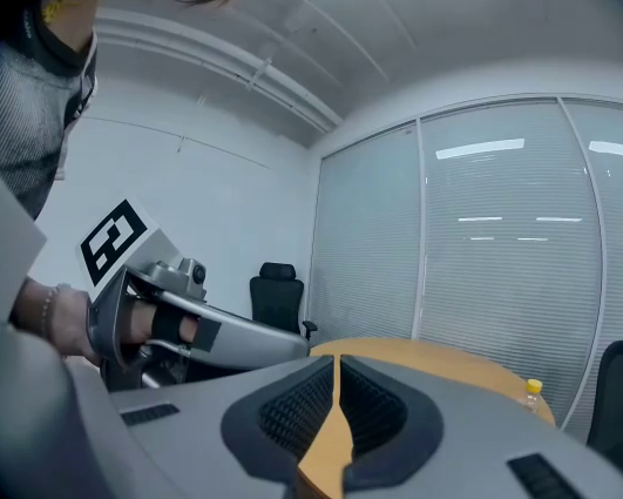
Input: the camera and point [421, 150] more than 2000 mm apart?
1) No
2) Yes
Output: 1
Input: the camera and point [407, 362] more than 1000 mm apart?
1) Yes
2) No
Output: 2
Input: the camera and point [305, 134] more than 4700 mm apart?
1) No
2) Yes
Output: 1
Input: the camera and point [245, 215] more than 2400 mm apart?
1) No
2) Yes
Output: 1
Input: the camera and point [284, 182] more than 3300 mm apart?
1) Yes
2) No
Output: 2
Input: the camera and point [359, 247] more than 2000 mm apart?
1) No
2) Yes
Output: 1
